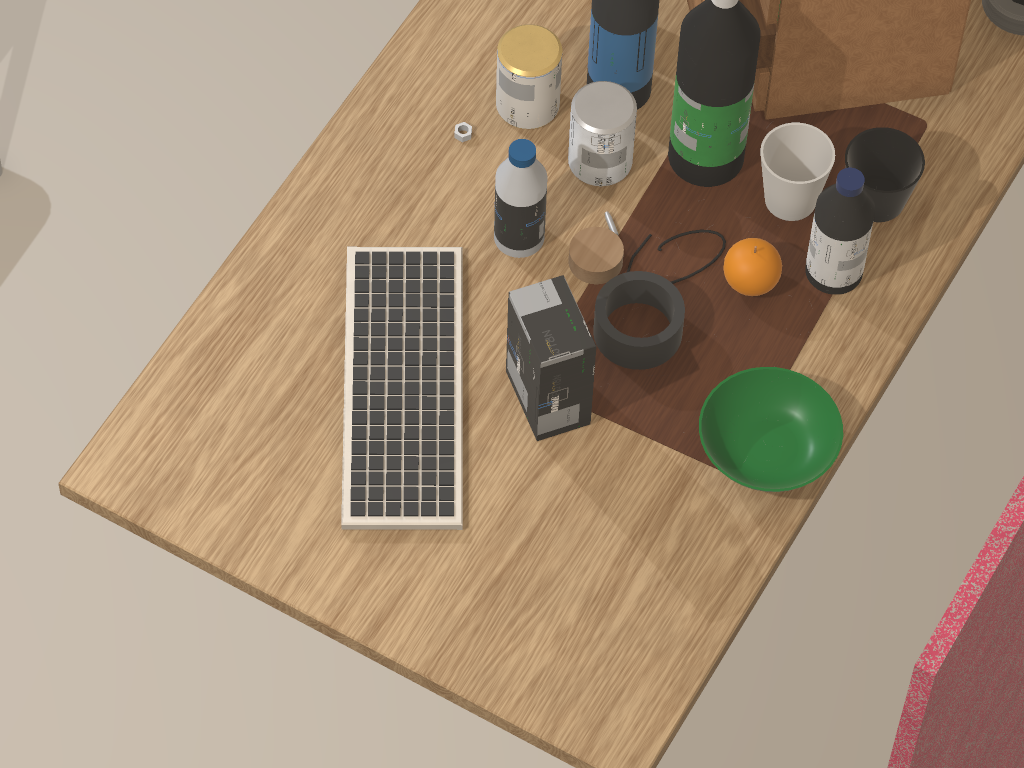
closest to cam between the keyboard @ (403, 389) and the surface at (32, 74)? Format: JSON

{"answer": "keyboard @ (403, 389)"}

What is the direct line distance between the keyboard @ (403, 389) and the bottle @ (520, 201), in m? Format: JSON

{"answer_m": 0.24}

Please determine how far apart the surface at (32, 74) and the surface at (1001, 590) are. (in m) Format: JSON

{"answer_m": 2.37}

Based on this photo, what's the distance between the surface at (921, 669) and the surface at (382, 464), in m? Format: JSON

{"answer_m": 0.89}

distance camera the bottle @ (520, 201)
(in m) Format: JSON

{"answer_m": 3.76}

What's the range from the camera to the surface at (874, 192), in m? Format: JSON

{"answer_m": 3.81}

